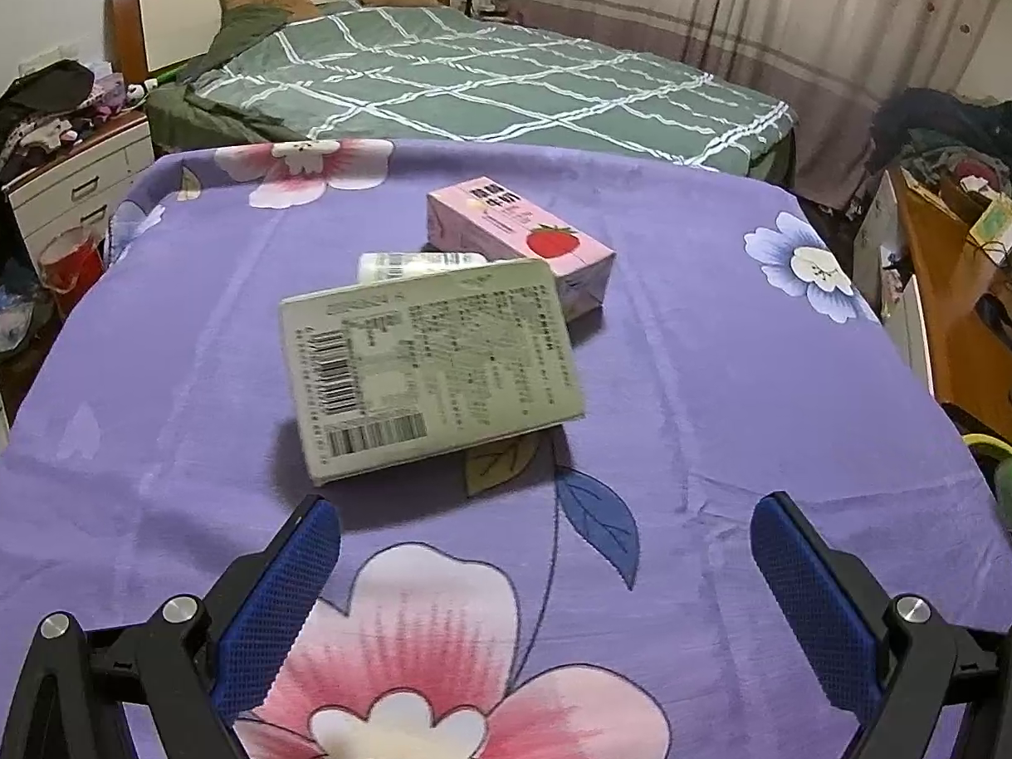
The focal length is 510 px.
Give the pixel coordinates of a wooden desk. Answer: (x=960, y=306)
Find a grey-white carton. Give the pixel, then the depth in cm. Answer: (x=432, y=368), 19.6 cm
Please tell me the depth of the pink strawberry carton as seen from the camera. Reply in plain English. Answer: About 28.3 cm.
